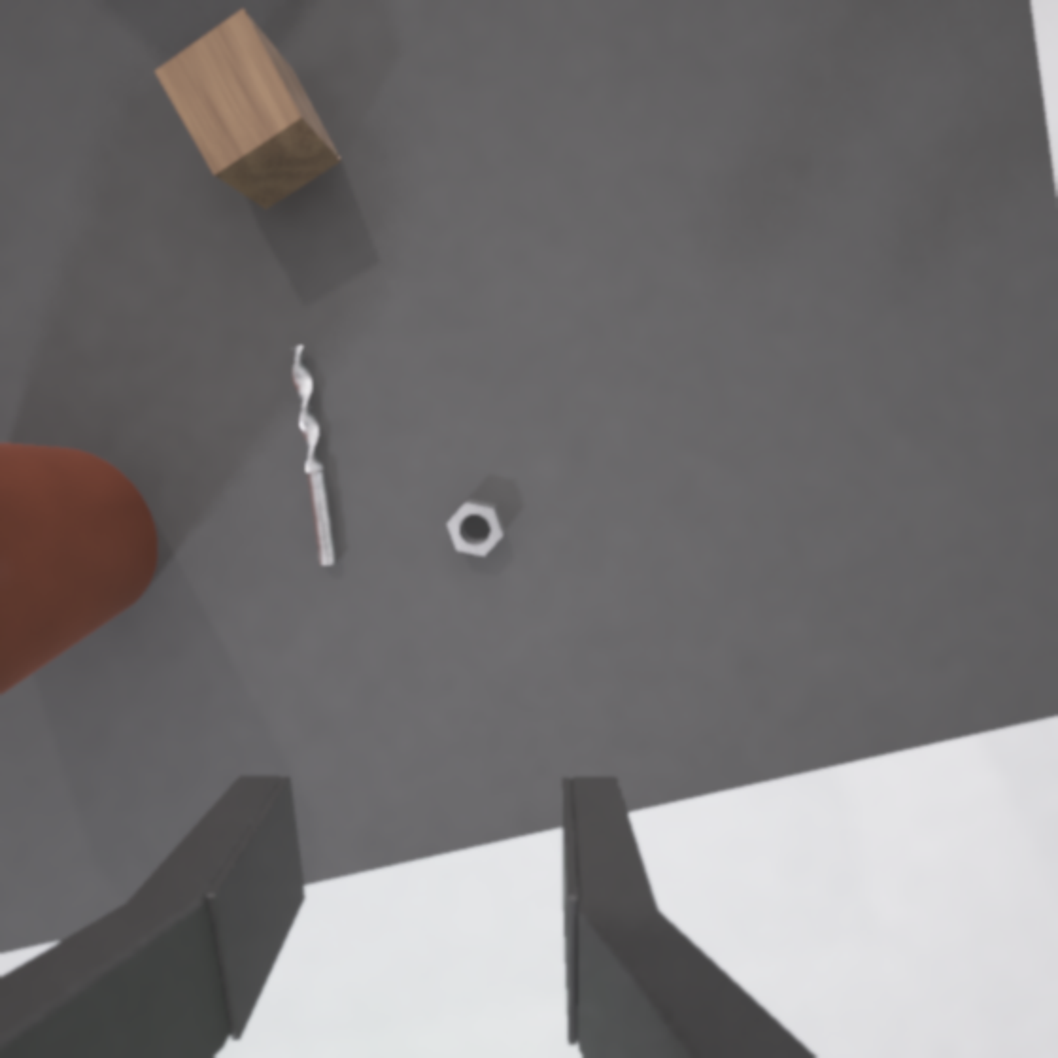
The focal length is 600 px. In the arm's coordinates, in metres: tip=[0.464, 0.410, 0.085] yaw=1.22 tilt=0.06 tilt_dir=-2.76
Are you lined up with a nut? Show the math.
Nut: at (469, 543)
Where the gripper would land: (504, 602)
Error right in the image ≈ -0.010 m
Error up in the image ≈ 0.023 m
Image right, in the arm's axes = (cos(yaw), sin(yaw)) = (cos(1.22), sin(1.22)) = (0.344, 0.939)
Image up, in the arm's axes = (-sin(yaw), cos(yaw)) = (-0.939, 0.344)
Move = error right * image right + error up * image up = -0.010 * (0.344, 0.939) + 0.023 * (-0.939, 0.344) = (-0.025, -0.001) m
Target = tip + move = (0.464, 0.410) + (-0.025, -0.001) = (0.439, 0.409) m
Distance to move = sqrt((-0.025)^2 + (-0.001)^2) = 0.025 m
Lined up (within 0.02 m)? 0.025 >= 0.02, so no
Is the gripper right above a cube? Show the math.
Cube: at (248, 112)
Where the gripper would land: (504, 602)
Error right in the image ≈ -0.061 m
Error up in the image ≈ 0.143 m
Image right, in the arm's axes = (cos(yaw), sin(yaw)) = (cos(1.22), sin(1.22)) = (0.344, 0.939)
Image up, in the arm's axes = (-sin(yaw), cos(yaw)) = (-0.939, 0.344)
Move = error right * image right + error up * image up = -0.061 * (0.344, 0.939) + 0.143 * (-0.939, 0.344) = (-0.155, -0.008) m
Target = tip + move = (0.464, 0.410) + (-0.155, -0.008) = (0.309, 0.402) m
Distance to move = sqrt((-0.155)^2 + (-0.008)^2) = 0.155 m
Lined up (within 0.02 m)? 0.155 >= 0.02, so no
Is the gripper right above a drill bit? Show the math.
Drill bit: at (314, 463)
Where the gripper would land: (504, 602)
Error right in the image ≈ -0.062 m
Error up in the image ≈ 0.049 m
Image right, in the arm's axes = (cos(yaw), sin(yaw)) = (cos(1.22), sin(1.22)) = (0.344, 0.939)
Image up, in the arm's axes = (-sin(yaw), cos(yaw)) = (-0.939, 0.344)
Move = error right * image right + error up * image up = -0.062 * (0.344, 0.939) + 0.049 * (-0.939, 0.344) = (-0.067, -0.041) m
Target = tip + move = (0.464, 0.410) + (-0.067, -0.041) = (0.397, 0.369) m
Distance to move = sqrt((-0.067)^2 + (-0.041)^2) = 0.079 m
Lined up (within 0.02 m)? 0.079 >= 0.02, so no
